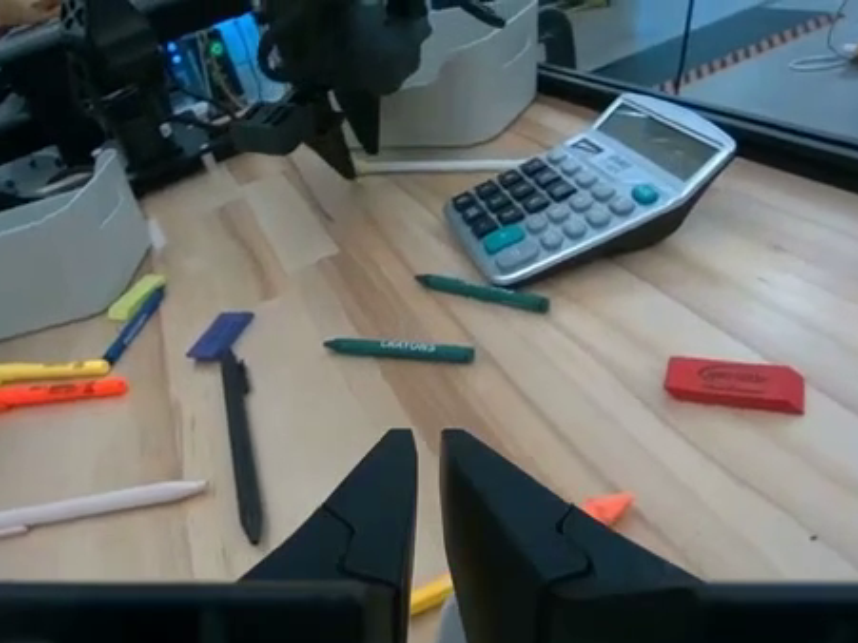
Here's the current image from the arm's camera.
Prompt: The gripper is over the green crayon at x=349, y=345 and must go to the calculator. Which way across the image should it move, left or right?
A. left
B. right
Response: B

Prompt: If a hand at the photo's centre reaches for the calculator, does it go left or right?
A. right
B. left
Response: A

